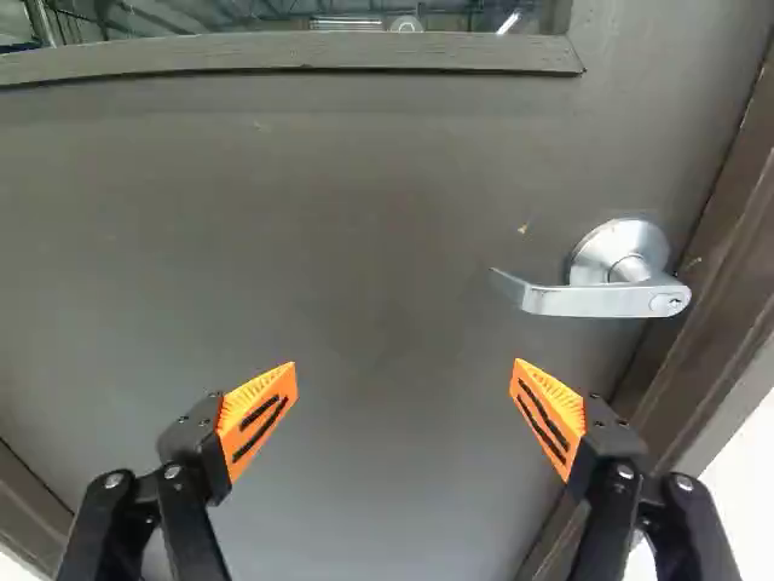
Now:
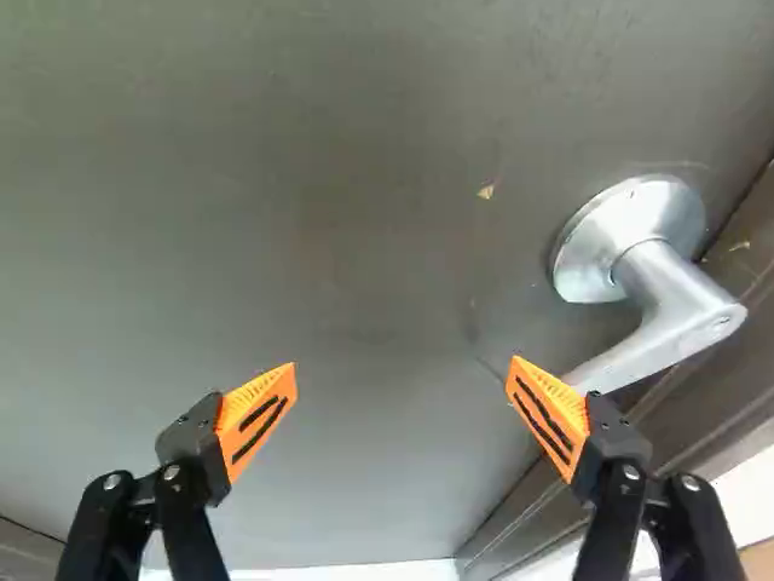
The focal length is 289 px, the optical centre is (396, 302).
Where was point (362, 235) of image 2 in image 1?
[443, 255]
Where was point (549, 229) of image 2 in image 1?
[564, 252]
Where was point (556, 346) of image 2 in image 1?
[579, 344]
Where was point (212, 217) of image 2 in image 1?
[357, 243]
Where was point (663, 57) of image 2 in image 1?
[620, 153]
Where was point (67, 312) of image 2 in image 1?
[243, 305]
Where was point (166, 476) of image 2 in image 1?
on the gripper
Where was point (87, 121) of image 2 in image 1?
[304, 190]
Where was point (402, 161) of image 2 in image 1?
[472, 211]
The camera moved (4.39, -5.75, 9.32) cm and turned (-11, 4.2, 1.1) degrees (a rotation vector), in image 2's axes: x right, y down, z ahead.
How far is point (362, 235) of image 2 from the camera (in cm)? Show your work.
Same point in image 1: (443, 255)
Lens distortion: small
Corrected for the turn = (443, 255) rotated by (11, -4.2, -1.1) degrees = (422, 195)
Shift in x = 422 - 362 = 60 px
Pixels from centre = 422 - 396 = 26 px
Depth = (focal length · move right - pixels from centre · move ahead) / shift = (289 · 4.39 - 26 · 9.32) / 60 = (1268.71 - 242.32) / 60 = 1026.39 / 60 = 17.1 cm
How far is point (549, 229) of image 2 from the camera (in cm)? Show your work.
Same point in image 1: (564, 252)
Lens distortion: small
Corrected for the turn = (564, 252) rotated by (11, -4.2, -1.1) degrees = (543, 192)
Shift in y = 192 - 229 = -37 px
Pixels from centre = 192 - 302 = -110 px
Depth = (focal length · move down - pixels from centre · move ahead) / shift = (289 · (-5.75) - (-110) · 9.32) / (-37) = (-1661.75 - (-1025.2)) / (-37) = -636.55 / (-37) = 17.2 cm
